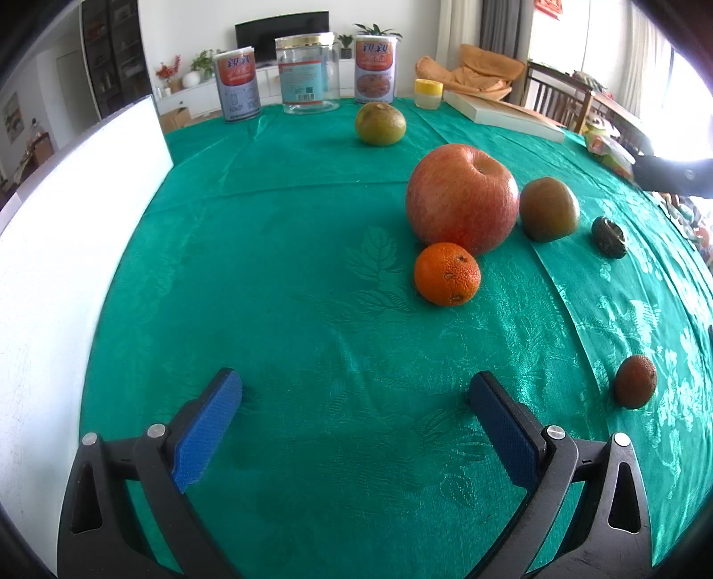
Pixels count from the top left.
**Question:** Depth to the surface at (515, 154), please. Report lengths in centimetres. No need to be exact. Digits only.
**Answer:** 27

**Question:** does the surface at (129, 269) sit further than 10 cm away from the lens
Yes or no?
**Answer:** yes

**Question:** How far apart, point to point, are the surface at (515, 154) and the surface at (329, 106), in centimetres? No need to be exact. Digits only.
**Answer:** 27

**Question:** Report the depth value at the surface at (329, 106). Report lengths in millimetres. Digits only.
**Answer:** 336

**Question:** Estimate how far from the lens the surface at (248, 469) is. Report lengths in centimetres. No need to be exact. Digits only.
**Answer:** 9

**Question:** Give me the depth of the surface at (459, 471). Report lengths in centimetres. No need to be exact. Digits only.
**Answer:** 9

